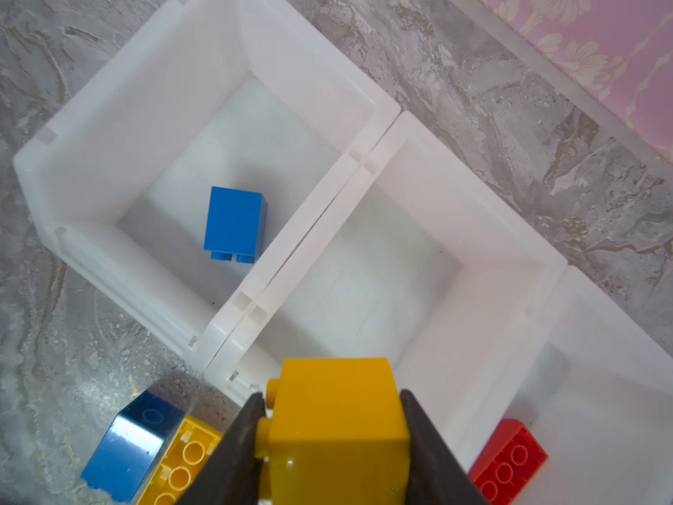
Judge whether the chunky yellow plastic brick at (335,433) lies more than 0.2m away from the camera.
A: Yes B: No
B
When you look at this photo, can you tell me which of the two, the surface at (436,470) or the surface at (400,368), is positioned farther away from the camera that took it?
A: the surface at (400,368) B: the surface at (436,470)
A
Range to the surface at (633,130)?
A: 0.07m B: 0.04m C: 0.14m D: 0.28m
D
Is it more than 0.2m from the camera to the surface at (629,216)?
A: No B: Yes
B
